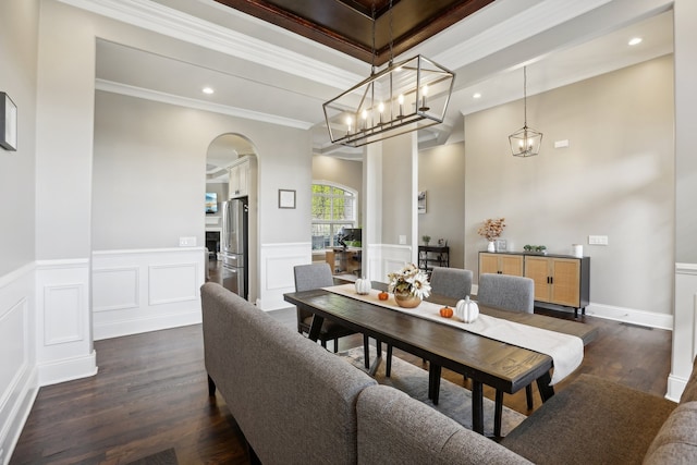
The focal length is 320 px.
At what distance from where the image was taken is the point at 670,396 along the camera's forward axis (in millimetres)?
2354

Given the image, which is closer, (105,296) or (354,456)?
(354,456)

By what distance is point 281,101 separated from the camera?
4328 millimetres

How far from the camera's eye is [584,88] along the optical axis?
4.60 metres

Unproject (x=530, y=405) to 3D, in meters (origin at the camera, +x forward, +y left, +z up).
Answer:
(2.29, -1.30, -1.24)

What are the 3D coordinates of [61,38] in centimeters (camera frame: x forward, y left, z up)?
(260, 232, 157)

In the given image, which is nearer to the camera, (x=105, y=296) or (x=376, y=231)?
(x=105, y=296)

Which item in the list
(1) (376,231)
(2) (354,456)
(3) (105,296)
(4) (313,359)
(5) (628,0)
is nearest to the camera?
(2) (354,456)

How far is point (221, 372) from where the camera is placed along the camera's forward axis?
204 cm

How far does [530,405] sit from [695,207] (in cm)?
180

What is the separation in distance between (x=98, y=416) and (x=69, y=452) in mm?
351

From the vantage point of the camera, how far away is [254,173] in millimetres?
5520

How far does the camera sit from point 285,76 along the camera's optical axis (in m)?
3.62

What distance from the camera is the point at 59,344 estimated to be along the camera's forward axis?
8.63 feet

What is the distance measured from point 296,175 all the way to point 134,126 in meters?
2.26

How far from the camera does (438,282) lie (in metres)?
2.96

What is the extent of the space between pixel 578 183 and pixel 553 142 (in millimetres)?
741

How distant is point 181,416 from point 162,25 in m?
3.22

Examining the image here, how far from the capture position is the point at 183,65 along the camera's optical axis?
3.30 meters

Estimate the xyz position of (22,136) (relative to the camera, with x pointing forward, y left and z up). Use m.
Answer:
(2.21, 2.24, 0.66)

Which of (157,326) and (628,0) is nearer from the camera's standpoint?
(628,0)

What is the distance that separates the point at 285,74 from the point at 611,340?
4718 millimetres

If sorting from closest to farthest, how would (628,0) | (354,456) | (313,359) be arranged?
1. (354,456)
2. (313,359)
3. (628,0)
